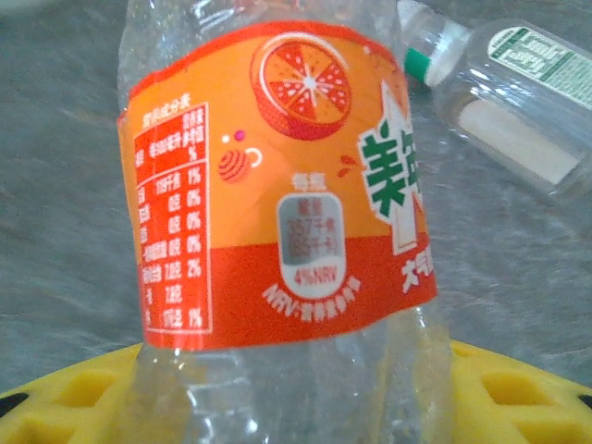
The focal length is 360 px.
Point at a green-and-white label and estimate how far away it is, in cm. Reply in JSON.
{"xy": [523, 50], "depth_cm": 19.3}
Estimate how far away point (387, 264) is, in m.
0.07
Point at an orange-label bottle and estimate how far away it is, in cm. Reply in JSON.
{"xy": [268, 147], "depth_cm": 6.0}
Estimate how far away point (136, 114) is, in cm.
6.9
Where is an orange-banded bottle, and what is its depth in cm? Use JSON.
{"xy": [294, 328], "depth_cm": 5.7}
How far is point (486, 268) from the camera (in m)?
0.21
